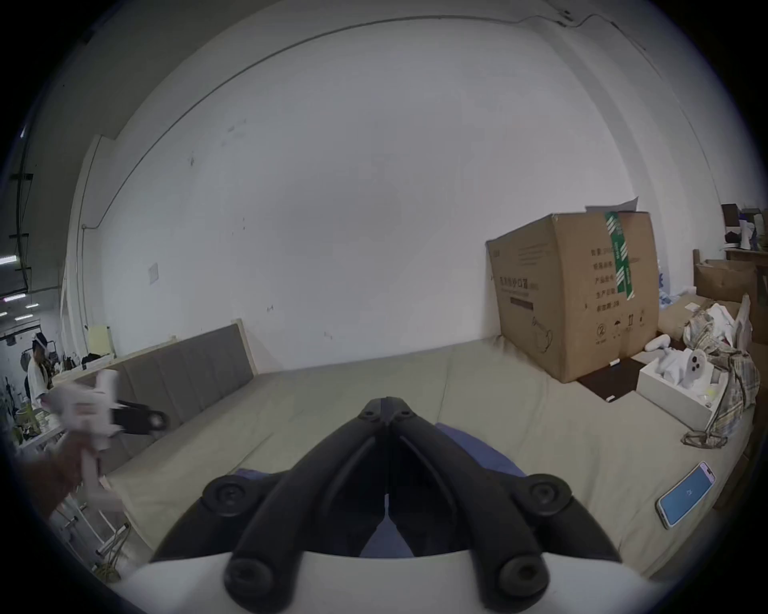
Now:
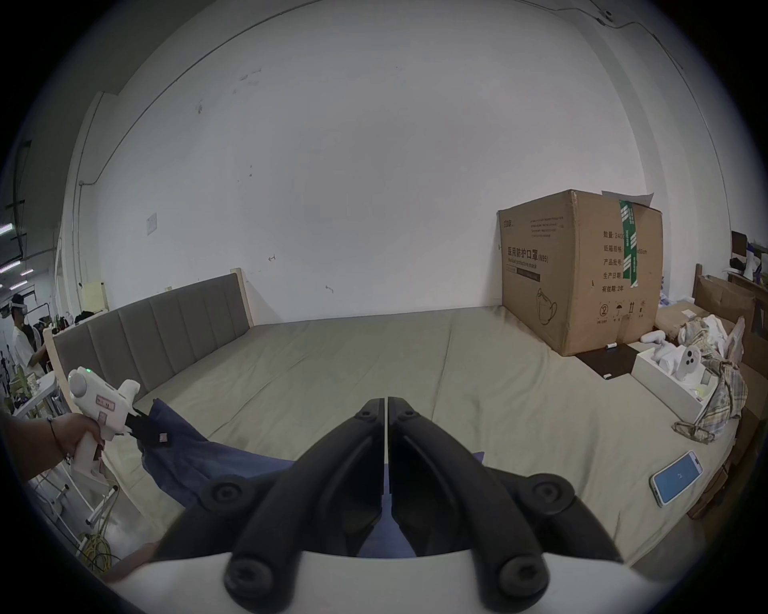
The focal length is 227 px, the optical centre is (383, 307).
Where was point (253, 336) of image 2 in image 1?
[257, 385]
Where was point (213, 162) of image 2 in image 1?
[209, 214]
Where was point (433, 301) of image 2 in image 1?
[432, 339]
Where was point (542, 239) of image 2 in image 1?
[530, 267]
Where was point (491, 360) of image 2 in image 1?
[488, 397]
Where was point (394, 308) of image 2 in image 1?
[393, 349]
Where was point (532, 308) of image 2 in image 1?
[529, 337]
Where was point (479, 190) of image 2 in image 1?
[465, 223]
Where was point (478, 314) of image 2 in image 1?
[476, 347]
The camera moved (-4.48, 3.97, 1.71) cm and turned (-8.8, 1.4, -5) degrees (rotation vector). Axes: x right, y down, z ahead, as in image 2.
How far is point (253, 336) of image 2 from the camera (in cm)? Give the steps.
Match in image 1: (257, 385)
Lens distortion: too large to triangulate
Estimated depth ≈ 111.2 cm
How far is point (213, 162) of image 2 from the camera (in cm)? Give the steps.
Match in image 1: (209, 214)
Lens distortion: too large to triangulate
Estimated depth ≈ 105.7 cm
